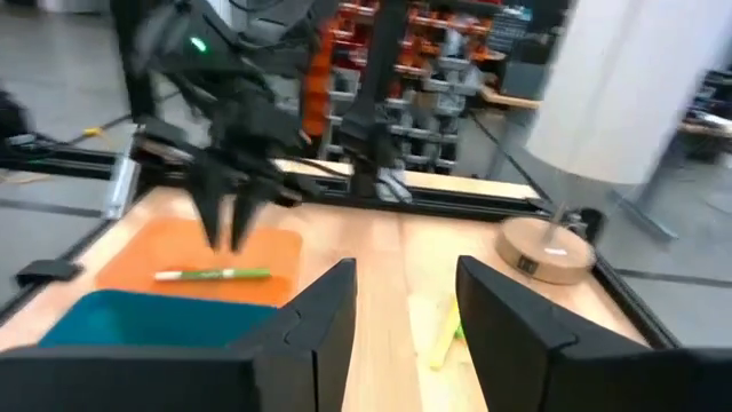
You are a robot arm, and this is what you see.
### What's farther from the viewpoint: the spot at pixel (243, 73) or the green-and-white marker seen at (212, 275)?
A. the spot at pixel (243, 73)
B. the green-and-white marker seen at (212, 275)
B.

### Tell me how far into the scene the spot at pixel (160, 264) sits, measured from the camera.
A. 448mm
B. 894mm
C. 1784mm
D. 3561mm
A.

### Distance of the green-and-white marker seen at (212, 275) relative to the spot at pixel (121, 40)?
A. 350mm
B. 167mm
A.

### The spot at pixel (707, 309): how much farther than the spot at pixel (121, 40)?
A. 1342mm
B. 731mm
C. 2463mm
A.

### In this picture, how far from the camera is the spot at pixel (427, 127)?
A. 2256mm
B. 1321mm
A.

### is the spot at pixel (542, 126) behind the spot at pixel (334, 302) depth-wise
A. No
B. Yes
B.

